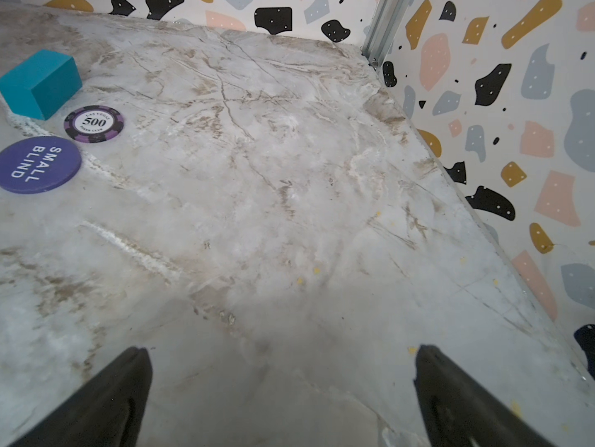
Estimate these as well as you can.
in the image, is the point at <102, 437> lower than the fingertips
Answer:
Yes.
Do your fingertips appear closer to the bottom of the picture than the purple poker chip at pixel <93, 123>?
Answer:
Yes.
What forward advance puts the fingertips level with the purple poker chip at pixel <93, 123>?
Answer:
About 15.5 cm, forward only.
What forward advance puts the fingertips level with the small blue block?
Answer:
About 14.9 cm, forward only.
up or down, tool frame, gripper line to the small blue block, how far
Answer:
Move 6.7 cm up.
